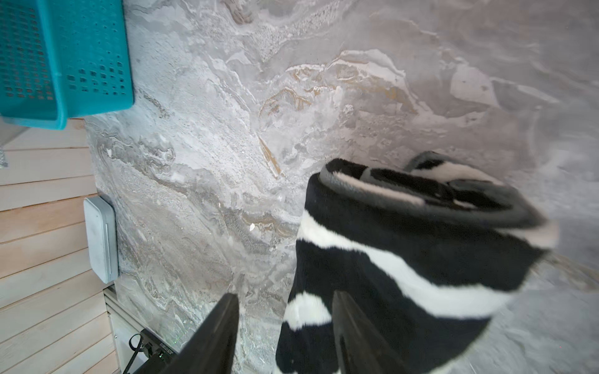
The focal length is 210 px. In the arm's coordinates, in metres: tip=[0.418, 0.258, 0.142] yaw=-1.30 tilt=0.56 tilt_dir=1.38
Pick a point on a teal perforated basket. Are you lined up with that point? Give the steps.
Teal perforated basket: at (64, 58)
Where the gripper would land: (333, 247)
Offset right in the image ≈ -0.360 m
Offset up in the image ≈ 0.158 m
Image right, in the arm's axes = (cos(yaw), sin(yaw)) = (cos(-1.30), sin(-1.30)) = (0.267, -0.964)
Image up, in the arm's axes = (-sin(yaw), cos(yaw)) = (0.964, 0.267)
Move = offset right × image right + offset up × image up = -0.360 × (0.267, -0.964) + 0.158 × (0.964, 0.267) = (0.056, 0.389) m
Goal = tip + move = (0.418, 0.258) + (0.056, 0.389) = (0.474, 0.647) m
Length of the move = √(0.056² + 0.389²) = 0.393 m
Lined up (within 0.02 m)? 0.393 ≥ 0.02, so no
